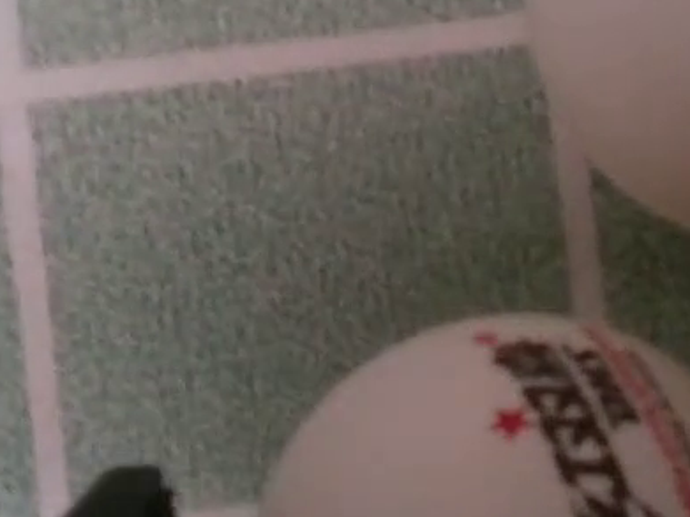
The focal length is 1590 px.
### Estimate the distance from the camera to pixel <339, 475>. Use centimeters.
10.0

### Give me the range from the camera to pixel <166, 237>. Use centimeters.
14.3

### Camera distance of pixel <279, 59>? Use centimeters.
14.2

### How far off is pixel <163, 293> from whoever took this picture? Use centimeters.
14.3

